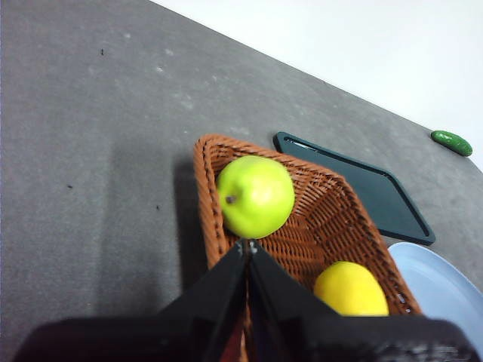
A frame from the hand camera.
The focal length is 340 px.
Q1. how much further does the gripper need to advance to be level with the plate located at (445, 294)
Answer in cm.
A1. It's 26.0 centimeters.

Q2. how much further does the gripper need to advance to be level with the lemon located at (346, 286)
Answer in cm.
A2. It's 11.2 centimeters.

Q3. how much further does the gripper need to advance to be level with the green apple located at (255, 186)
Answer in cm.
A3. It's 14.2 centimeters.

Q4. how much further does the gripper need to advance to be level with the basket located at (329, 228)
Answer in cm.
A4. It's 22.7 centimeters.

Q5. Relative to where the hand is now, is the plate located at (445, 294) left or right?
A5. For the plate located at (445, 294), it's right.

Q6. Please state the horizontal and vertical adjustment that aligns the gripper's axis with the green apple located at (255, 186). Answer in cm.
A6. The gripper should go 0.7 centimeters right and 2.9 centimeters down.

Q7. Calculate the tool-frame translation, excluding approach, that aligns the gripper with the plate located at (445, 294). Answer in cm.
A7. To center the plate located at (445, 294) on the tool axis, the gripper moves 26.3 centimeters right and 22.8 centimeters down.

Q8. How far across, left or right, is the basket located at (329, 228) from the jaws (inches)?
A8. Just about 3.6 inches right.

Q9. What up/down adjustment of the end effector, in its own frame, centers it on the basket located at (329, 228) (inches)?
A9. In the gripper frame, the vertical correction needed to align with the basket located at (329, 228) is 4.4 inches down.

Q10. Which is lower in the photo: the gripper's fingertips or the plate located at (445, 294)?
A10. The plate located at (445, 294) is lower in the photo.

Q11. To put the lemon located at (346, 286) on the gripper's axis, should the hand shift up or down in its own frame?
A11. For pointing at the lemon located at (346, 286), the required vertical shift in the tool frame is down.

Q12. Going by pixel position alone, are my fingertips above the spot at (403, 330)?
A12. Yes.

